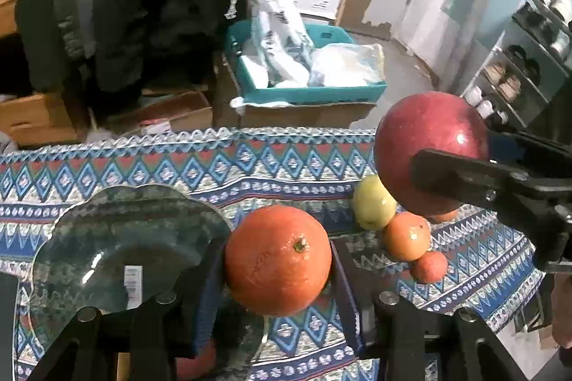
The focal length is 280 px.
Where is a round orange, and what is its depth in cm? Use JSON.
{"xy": [278, 256], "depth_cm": 9.3}
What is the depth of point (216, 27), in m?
0.521
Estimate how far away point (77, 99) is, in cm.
64.3
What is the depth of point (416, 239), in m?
0.311
